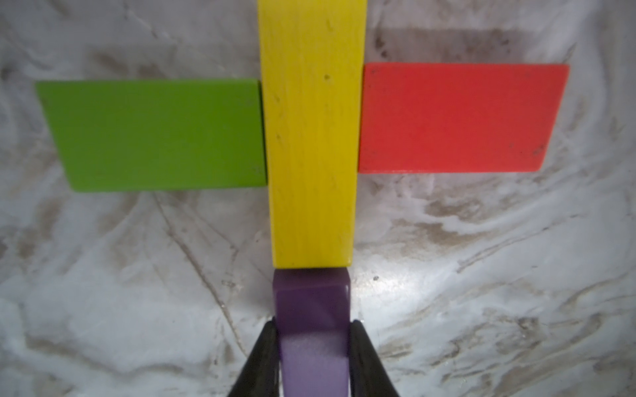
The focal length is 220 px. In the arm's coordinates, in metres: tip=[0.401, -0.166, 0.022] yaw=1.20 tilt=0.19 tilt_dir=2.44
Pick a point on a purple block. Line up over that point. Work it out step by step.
Purple block: at (311, 343)
Where the gripper would land: (313, 331)
Gap right in the image ≈ -0.001 m
Gap up in the image ≈ 0.001 m
Image right, in the arm's axes = (cos(yaw), sin(yaw)) = (cos(1.20), sin(1.20)) = (0.362, 0.932)
Image up, in the arm's axes = (-sin(yaw), cos(yaw)) = (-0.932, 0.362)
Move = gap right × image right + gap up × image up = -0.001 × (0.362, 0.932) + 0.001 × (-0.932, 0.362) = (-0.001, -0.001) m
Target = tip + move = (0.401, -0.166) + (-0.001, -0.001) = (0.400, -0.167) m
Distance to move = √((-0.001)² + (-0.001)²) = 0.001 m
Lined up already (within 0.02 m)? 0.001 < 0.02, so yes
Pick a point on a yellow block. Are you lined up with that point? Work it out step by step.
Yellow block: at (311, 137)
Where the gripper would land: (313, 331)
Gap right in the image ≈ -0.001 m
Gap up in the image ≈ 0.074 m
Image right, in the arm's axes = (cos(yaw), sin(yaw)) = (cos(1.20), sin(1.20)) = (0.362, 0.932)
Image up, in the arm's axes = (-sin(yaw), cos(yaw)) = (-0.932, 0.362)
Move = gap right × image right + gap up × image up = -0.001 × (0.362, 0.932) + 0.074 × (-0.932, 0.362) = (-0.069, 0.026) m
Target = tip + move = (0.401, -0.166) + (-0.069, 0.026) = (0.332, -0.140) m
Distance to move = √((-0.069)² + 0.026²) = 0.074 m
Lined up (within 0.02 m)? 0.074 ≥ 0.02, so no
